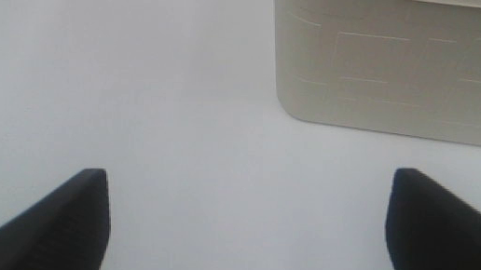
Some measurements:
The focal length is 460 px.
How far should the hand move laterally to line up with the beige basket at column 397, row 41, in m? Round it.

It's 0.10 m right.

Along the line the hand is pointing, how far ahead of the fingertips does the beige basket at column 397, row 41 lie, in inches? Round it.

That'd be 8 in.

